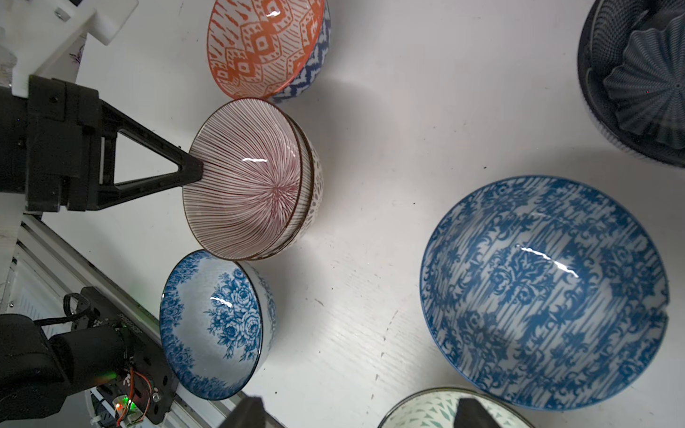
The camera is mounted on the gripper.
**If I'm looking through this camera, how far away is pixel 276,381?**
29.5 cm from the camera.

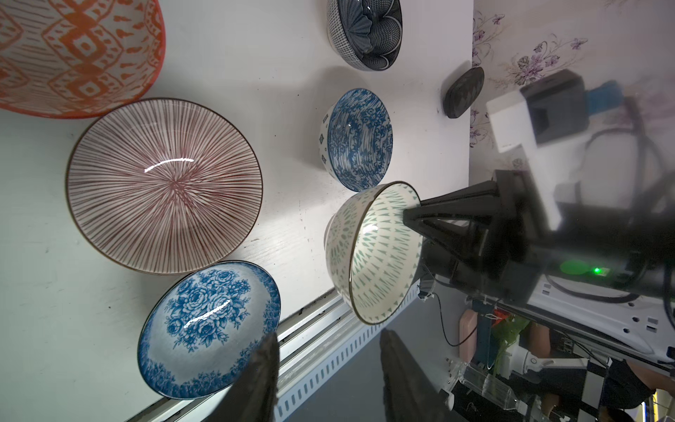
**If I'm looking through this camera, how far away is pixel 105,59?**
17.6 cm from the camera.

